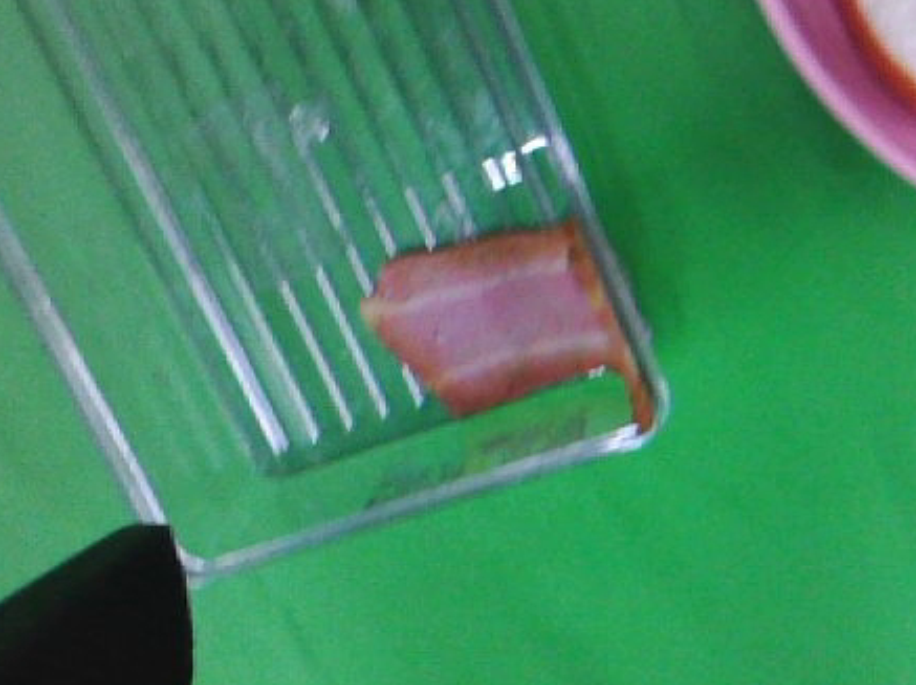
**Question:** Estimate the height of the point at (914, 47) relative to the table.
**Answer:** 2.4 cm

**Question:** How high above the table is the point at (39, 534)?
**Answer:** 0.0 cm

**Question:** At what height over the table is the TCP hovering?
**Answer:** 16.6 cm

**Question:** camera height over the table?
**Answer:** 27.5 cm

